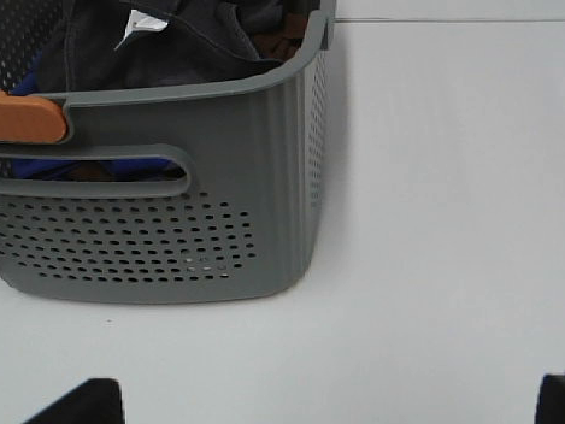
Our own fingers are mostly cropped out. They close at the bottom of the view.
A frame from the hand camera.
As shown by the wrist cam, the gripper reaches the towel at pixel (176, 36) in aim by moving up.
For alignment with the towel at pixel (176, 36), the direction of travel is left.
The basket at pixel (140, 241) sits 28 cm from the gripper's fingertips.
